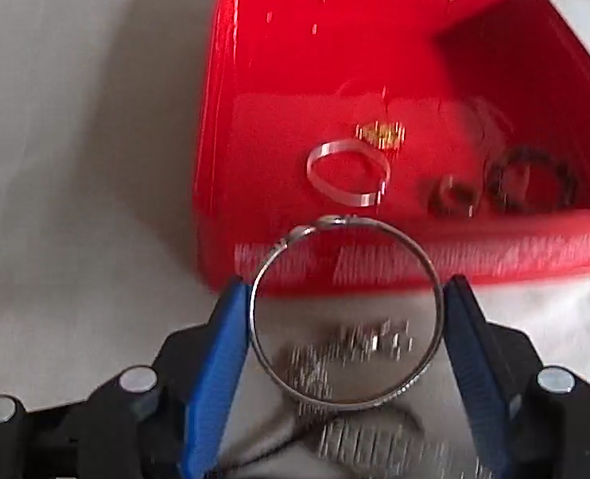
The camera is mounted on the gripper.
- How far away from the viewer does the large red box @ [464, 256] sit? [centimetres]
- 21.5 centimetres
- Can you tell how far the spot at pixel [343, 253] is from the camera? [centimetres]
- 20.5 centimetres
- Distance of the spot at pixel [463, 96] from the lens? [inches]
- 13.2 inches
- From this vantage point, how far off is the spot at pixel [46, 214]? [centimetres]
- 25.1 centimetres
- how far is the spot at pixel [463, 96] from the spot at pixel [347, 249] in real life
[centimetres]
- 19.9 centimetres
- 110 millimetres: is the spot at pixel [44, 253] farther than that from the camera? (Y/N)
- Y
